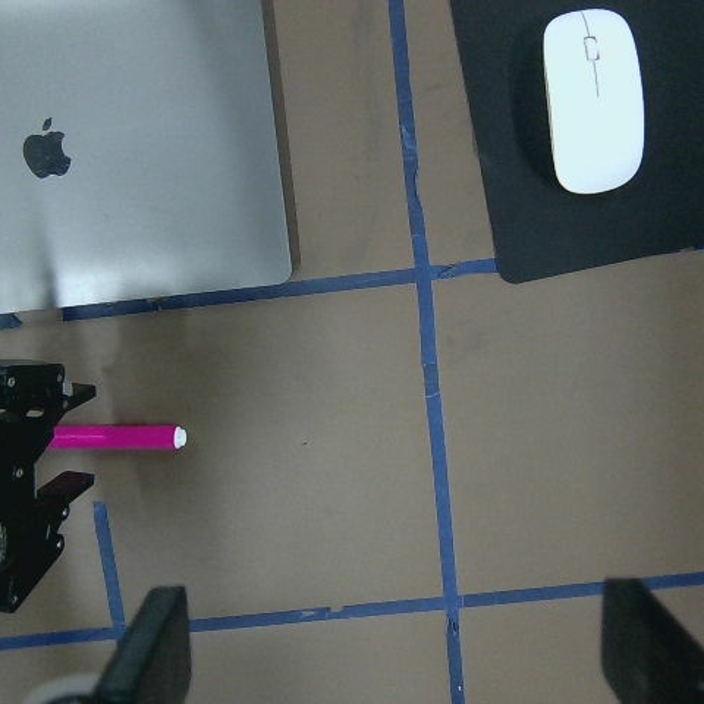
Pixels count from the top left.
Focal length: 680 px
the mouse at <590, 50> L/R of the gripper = right
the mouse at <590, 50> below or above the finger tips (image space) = above
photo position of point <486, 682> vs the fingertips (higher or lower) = lower
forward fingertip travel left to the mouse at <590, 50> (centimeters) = 28
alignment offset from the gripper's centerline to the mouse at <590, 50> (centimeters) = 14 right, then 21 up
